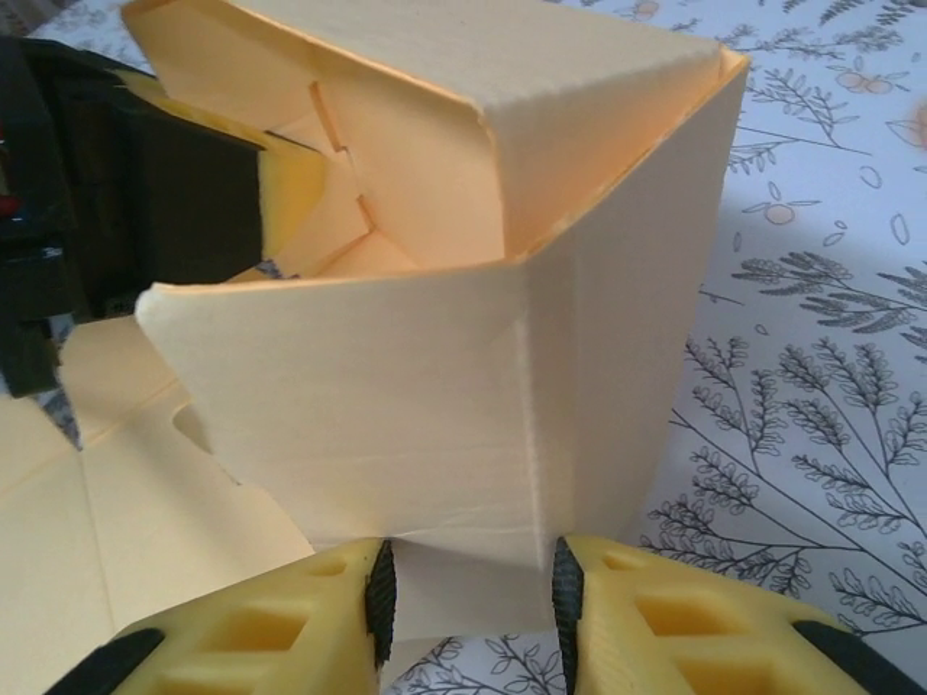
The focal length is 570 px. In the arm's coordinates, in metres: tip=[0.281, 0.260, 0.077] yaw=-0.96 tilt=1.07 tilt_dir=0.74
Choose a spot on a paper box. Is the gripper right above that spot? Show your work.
Paper box: at (478, 333)
Where the gripper would land: (479, 567)
Offset right in the image: about 0.011 m
Offset up in the image: about 0.013 m
Image right, in the arm's axes = (cos(yaw), sin(yaw)) = (cos(-0.96), sin(-0.96)) = (0.574, -0.819)
Image up, in the arm's axes = (-sin(yaw), cos(yaw)) = (0.819, 0.574)
Move = offset right * image right + offset up * image up = 0.011 * (0.574, -0.819) + 0.013 * (0.819, 0.574) = (0.017, -0.002) m
Target = tip + move = (0.281, 0.260) + (0.017, -0.002) = (0.298, 0.258) m
Distance to move = sqrt(0.017^2 + (-0.002)^2) = 0.017 m
Lined up (within 0.02 m)? 0.017 < 0.02, so yes
